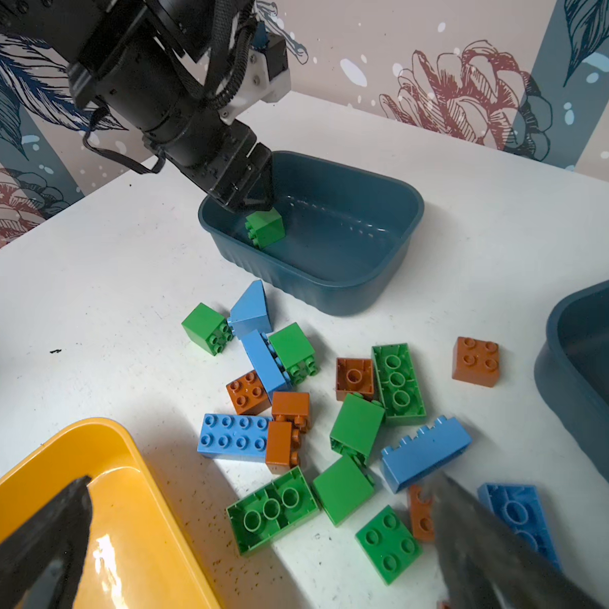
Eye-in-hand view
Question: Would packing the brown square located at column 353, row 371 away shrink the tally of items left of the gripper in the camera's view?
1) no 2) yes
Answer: 1)

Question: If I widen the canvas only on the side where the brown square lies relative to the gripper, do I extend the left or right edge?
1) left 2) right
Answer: 2)

